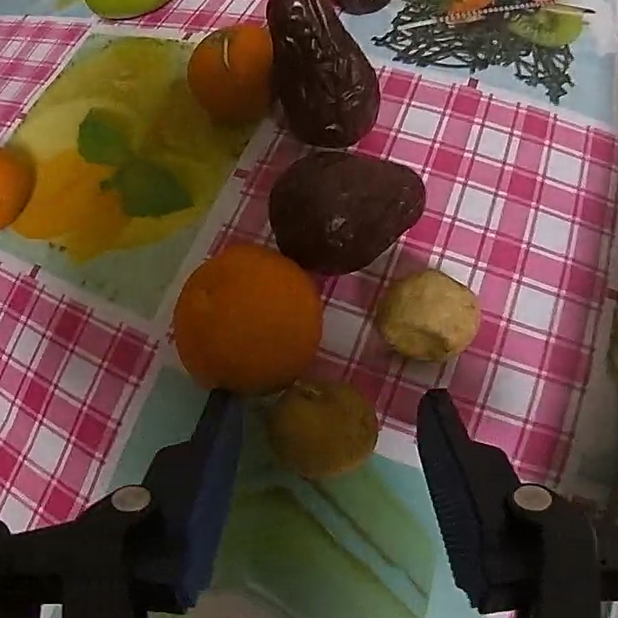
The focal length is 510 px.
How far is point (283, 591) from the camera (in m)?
0.116
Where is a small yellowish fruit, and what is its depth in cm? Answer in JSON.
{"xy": [324, 429], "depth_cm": 11.4}
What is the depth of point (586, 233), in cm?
14.7
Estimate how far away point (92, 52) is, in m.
0.205
